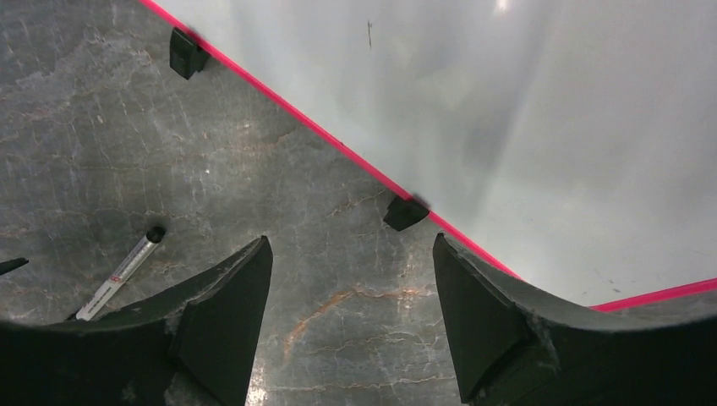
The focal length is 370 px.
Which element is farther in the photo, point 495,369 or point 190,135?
point 190,135

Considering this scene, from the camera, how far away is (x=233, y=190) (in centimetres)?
24.6

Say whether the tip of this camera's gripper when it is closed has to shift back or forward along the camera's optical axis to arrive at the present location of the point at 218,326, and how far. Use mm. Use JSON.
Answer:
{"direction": "back", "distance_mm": 60}

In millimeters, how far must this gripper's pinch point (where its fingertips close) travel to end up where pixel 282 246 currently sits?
115

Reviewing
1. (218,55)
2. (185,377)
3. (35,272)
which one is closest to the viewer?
(185,377)

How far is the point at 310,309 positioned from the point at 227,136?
0.13m

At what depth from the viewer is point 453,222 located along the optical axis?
0.709 ft

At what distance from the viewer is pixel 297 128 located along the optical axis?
0.23 m

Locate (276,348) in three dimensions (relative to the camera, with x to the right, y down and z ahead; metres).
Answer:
(-0.060, 0.107, 0.272)

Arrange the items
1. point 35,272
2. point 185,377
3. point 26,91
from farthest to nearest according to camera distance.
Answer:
point 35,272 > point 26,91 > point 185,377

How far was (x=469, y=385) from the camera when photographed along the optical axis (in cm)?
10.2

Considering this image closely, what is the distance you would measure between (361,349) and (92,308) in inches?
8.05

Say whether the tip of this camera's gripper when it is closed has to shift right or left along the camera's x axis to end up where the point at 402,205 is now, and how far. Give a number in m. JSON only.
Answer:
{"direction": "right", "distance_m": 0.029}

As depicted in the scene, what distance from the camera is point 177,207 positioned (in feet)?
0.83

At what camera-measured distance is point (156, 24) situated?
22.6 centimetres

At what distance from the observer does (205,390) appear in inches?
3.24

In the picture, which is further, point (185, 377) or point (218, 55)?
point (218, 55)

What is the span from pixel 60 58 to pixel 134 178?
8.8 centimetres

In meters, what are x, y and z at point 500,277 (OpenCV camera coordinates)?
(0.039, 0.020, 0.100)

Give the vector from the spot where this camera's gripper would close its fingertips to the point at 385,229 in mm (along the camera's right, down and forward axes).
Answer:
(20, 0, 94)

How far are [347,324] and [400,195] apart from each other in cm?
10.4

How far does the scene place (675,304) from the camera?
0.23 m

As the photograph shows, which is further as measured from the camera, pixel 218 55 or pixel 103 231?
pixel 103 231

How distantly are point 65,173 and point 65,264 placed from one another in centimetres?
7.0

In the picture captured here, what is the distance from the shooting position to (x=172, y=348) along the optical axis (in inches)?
2.67

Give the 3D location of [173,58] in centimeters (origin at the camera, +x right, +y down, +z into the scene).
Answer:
(-10.3, -8.2, 20.4)

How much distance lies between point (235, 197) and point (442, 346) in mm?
178
